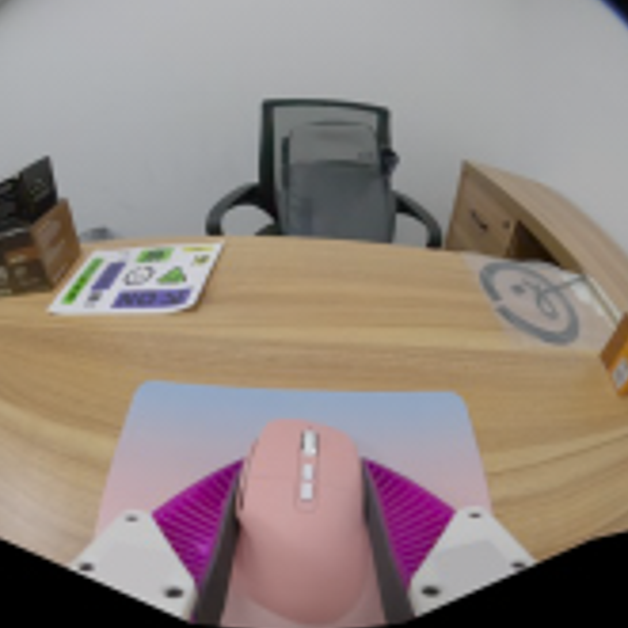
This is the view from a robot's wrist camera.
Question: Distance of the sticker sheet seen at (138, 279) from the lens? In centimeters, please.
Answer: 35.2 centimeters

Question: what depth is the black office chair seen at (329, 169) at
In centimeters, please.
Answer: 90.0 centimeters

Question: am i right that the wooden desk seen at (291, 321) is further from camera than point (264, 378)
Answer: yes

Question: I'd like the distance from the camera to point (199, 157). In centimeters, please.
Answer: 139.4 centimeters

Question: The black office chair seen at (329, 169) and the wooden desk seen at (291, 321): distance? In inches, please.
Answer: 28.8 inches

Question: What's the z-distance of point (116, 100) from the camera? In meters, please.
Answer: 1.142 meters

